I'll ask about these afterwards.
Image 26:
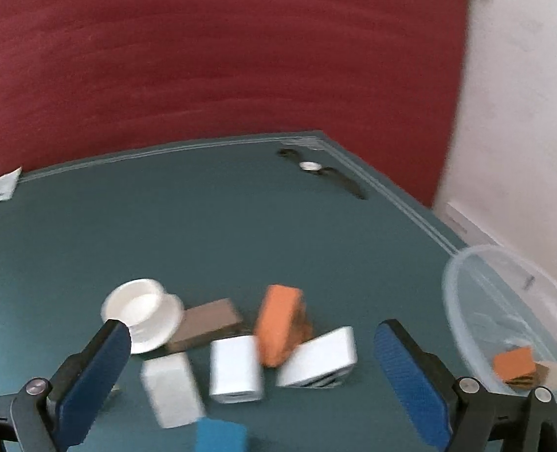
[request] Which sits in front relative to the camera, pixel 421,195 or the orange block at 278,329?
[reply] The orange block at 278,329 is closer.
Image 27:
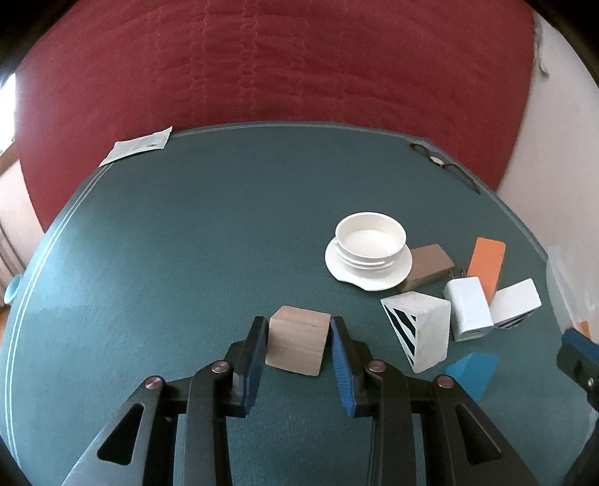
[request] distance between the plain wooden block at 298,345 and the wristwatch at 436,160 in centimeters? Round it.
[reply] Roughly 43 centimeters in a straight line.
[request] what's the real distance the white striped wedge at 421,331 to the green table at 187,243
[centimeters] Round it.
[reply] Somewhere around 18 centimeters.
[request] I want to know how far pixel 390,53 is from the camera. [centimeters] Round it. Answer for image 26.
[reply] Around 60 centimeters.
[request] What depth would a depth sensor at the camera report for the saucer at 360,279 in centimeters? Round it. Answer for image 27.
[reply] Its depth is about 15 centimeters.
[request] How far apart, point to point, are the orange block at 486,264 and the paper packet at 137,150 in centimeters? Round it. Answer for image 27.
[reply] My estimate is 52 centimeters.
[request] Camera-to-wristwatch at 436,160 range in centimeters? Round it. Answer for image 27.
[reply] It's 36 centimeters away.
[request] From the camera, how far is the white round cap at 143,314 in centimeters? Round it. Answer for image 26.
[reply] Approximately 20 centimeters.
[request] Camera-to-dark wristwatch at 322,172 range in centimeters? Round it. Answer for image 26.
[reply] Close to 47 centimeters.
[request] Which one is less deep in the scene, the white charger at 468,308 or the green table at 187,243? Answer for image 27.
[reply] The white charger is closer.
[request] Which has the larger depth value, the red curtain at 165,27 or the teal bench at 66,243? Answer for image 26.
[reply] The red curtain is farther.
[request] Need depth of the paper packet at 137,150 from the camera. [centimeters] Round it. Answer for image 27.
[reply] Close to 30 centimeters.
